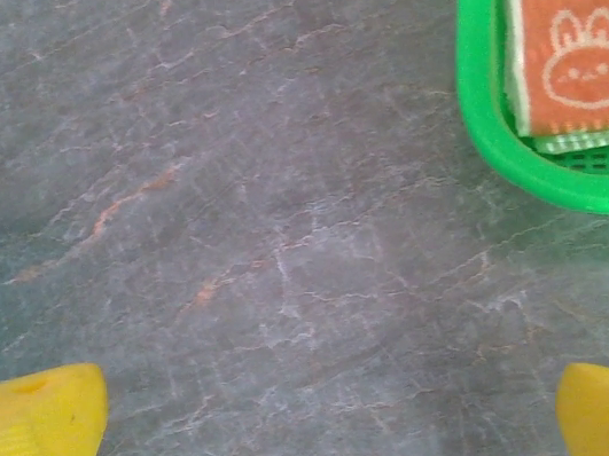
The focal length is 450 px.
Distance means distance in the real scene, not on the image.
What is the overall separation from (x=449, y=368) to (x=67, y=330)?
288 millimetres

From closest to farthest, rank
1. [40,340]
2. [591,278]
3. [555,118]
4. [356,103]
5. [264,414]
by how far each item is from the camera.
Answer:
[555,118]
[591,278]
[264,414]
[356,103]
[40,340]

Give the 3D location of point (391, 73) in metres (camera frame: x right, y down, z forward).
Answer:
(0.064, -0.113, 0.323)

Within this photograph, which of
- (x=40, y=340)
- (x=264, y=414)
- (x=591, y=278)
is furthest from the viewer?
(x=40, y=340)

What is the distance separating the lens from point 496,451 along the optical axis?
25.8 cm

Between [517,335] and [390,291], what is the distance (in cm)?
8.1

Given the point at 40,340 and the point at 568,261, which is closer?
the point at 568,261

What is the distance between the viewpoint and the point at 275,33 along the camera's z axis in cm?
35.9

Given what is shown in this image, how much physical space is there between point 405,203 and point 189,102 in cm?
19.6

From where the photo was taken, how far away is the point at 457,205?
0.29 metres

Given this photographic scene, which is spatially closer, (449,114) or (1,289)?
(449,114)

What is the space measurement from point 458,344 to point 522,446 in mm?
66

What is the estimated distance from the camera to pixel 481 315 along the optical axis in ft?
0.90

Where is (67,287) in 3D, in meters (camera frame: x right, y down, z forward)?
(-0.189, 0.047, 0.369)

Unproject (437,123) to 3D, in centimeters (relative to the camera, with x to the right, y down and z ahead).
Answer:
(9.3, -7.3, 30.5)

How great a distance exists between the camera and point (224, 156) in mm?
350

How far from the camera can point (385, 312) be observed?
0.29 metres

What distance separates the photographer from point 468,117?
20.5 cm

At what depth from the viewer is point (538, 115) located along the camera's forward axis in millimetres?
242

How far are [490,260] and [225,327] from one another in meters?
0.19

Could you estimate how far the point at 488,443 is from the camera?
0.851 ft

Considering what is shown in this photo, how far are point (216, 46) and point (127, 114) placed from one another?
0.10 meters

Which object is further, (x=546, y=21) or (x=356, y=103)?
(x=356, y=103)
